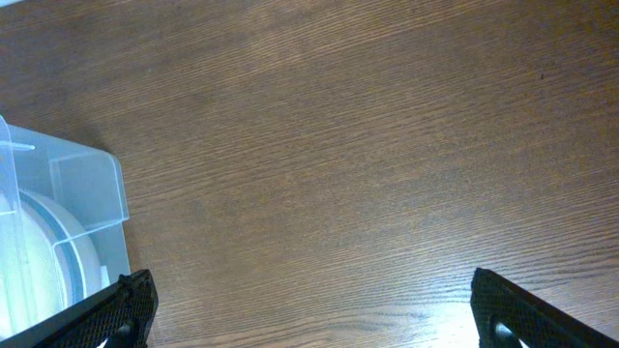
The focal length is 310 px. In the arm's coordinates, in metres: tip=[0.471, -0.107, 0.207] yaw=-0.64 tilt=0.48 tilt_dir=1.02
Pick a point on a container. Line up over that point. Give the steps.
Container: pixel (63, 182)
Spot straight below the gripper: (318, 219)
Gap right in the image ≈ -0.268 m
Gap up in the image ≈ 0.036 m
Image right, in the arm's axes = (cos(yaw), sin(yaw)) = (cos(-0.64), sin(-0.64)) = (0.802, -0.597)
Image up, in the arm's axes = (-sin(yaw), cos(yaw)) = (0.597, 0.802)
Move = gap right × image right + gap up × image up = -0.268 × (0.802, -0.597) + 0.036 × (0.597, 0.802) = (-0.193, 0.189) m
Goal = tip + move = (0.471, -0.107) + (-0.193, 0.189) = (0.278, 0.082) m
Length of the move = √((-0.193)² + 0.189²) = 0.270 m
Already lined up (within 0.02 m)? 0.270 ≥ 0.02, so no
